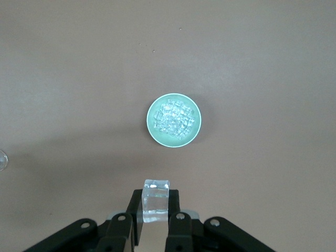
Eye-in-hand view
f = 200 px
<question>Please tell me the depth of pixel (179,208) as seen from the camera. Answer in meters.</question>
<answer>About 0.129 m.</answer>
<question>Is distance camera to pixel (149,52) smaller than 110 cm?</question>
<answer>Yes.</answer>
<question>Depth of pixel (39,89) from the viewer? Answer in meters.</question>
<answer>About 0.547 m.</answer>
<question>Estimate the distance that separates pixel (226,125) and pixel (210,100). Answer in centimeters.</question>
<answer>About 8.2 cm.</answer>
